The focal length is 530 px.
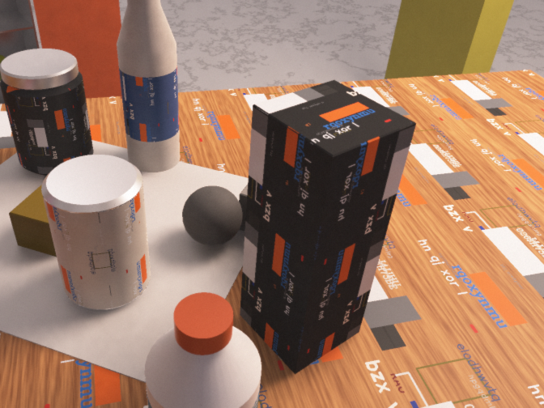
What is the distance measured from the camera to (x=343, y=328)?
41.8 centimetres

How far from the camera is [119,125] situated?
2.233 ft

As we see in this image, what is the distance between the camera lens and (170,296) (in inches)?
17.91

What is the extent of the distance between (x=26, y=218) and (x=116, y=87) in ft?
4.482

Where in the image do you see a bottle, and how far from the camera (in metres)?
(203,359), 0.266 metres

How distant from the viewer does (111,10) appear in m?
1.588

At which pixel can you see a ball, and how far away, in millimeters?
(212, 215), 474 millimeters

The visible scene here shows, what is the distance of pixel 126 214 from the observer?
390mm

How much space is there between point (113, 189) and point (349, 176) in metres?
0.179

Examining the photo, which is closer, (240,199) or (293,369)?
(293,369)

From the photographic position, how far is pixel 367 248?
37.1 centimetres

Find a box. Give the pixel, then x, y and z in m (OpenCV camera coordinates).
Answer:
(317, 215), at (0.027, 0.007, 0.315)

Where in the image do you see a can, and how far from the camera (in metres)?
(99, 230), 0.382 metres

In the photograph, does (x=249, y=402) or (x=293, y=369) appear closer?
(x=249, y=402)

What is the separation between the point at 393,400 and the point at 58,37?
1.544m

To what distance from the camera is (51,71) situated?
0.520 meters

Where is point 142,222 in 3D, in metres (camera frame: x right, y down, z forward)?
(-0.102, 0.014, 0.414)

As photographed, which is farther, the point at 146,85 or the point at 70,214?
the point at 146,85

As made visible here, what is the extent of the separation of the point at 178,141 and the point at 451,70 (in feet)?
5.935

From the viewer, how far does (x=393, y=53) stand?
255.6 cm

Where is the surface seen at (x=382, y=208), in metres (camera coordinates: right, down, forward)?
(0.073, 0.003, 0.354)
